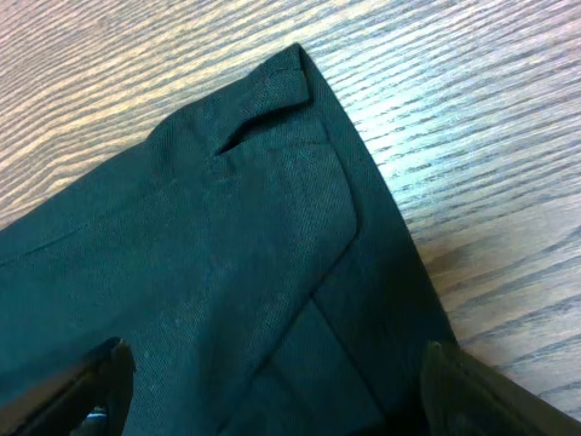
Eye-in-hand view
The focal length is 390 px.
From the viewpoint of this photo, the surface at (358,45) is fourteen centimetres away.
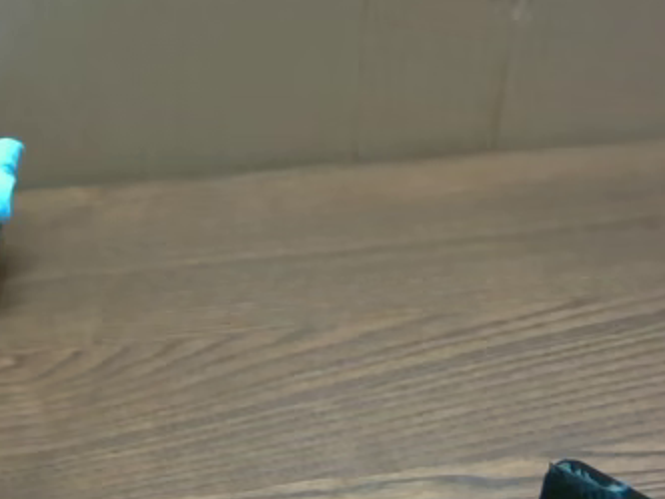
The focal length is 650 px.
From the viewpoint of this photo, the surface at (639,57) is sixty-eight centimetres away.
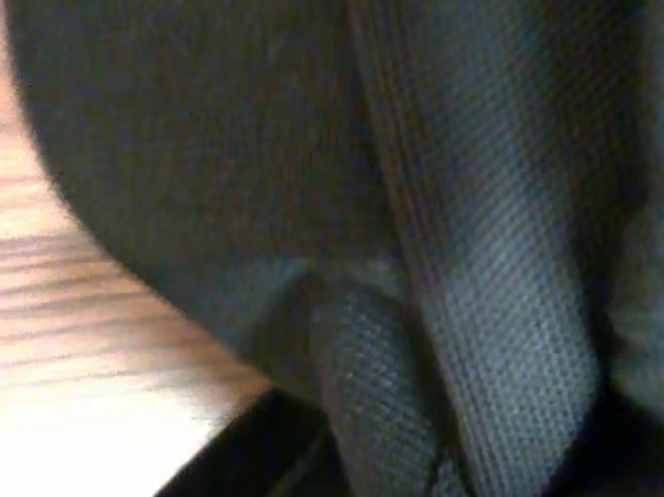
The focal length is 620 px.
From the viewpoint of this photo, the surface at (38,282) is thirteen centimetres away.
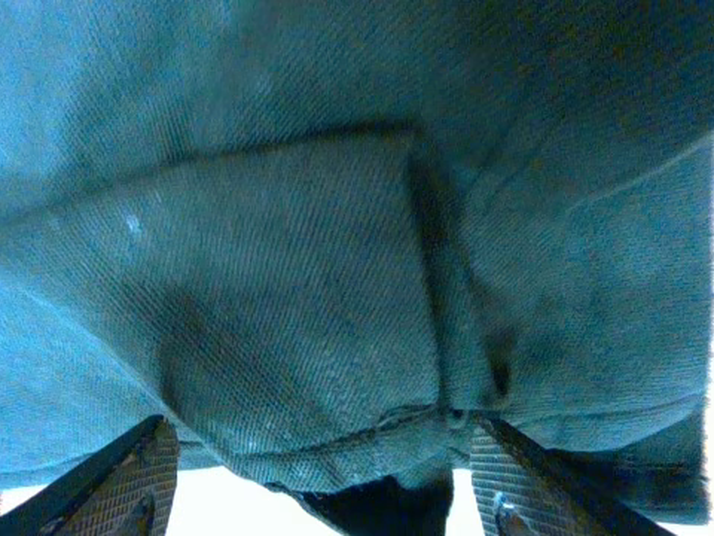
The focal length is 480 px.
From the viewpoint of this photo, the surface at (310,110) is eight centimetres away.
